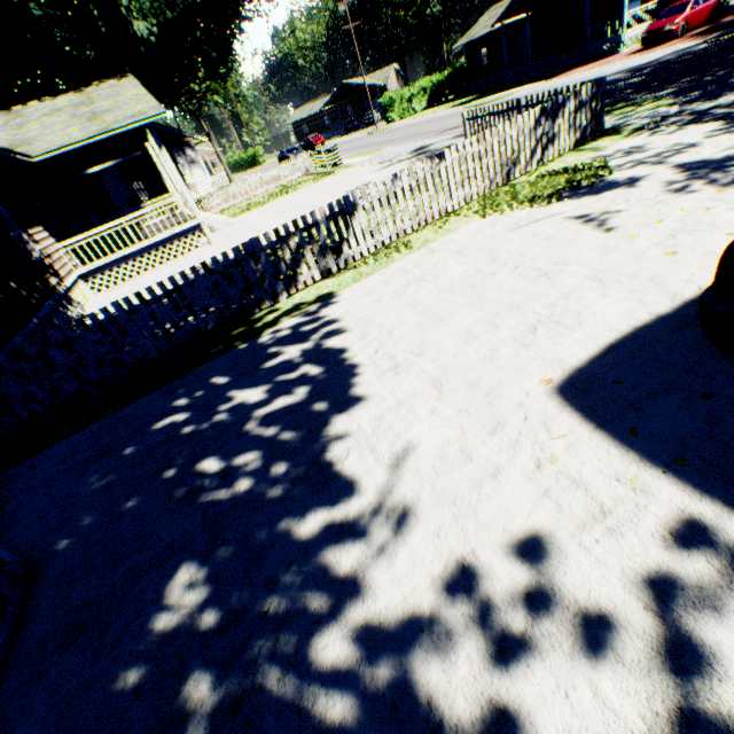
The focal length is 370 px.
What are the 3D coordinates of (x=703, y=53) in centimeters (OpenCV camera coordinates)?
(1356, -1264, 1479)

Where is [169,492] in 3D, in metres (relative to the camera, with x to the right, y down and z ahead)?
(-2.08, 1.32, 3.87)

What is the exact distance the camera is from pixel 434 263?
6496mm

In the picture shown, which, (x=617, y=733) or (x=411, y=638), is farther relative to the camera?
(x=411, y=638)

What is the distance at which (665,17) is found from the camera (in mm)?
21422

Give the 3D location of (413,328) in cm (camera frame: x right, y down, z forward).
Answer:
(63, -52, 495)

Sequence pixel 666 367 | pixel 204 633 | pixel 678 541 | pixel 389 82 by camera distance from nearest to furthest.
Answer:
pixel 678 541 → pixel 204 633 → pixel 666 367 → pixel 389 82

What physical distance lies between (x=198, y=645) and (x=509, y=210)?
319 inches

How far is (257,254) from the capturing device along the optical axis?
6746 millimetres

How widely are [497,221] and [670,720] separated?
7141 mm

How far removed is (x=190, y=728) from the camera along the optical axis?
7.07 ft

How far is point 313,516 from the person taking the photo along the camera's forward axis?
10.0 feet

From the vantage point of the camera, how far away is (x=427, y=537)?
2621mm

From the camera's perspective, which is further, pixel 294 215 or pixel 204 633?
pixel 294 215

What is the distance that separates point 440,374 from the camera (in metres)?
4.01

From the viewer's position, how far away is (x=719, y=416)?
8.69 ft

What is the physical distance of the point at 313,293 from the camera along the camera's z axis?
23.6 feet

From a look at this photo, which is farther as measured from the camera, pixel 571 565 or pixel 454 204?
pixel 454 204

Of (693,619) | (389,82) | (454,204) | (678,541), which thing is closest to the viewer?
(693,619)

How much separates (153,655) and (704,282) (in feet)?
19.5

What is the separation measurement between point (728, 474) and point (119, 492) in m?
5.44

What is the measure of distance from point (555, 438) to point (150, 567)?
3577 millimetres

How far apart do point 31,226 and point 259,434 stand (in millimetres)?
13557
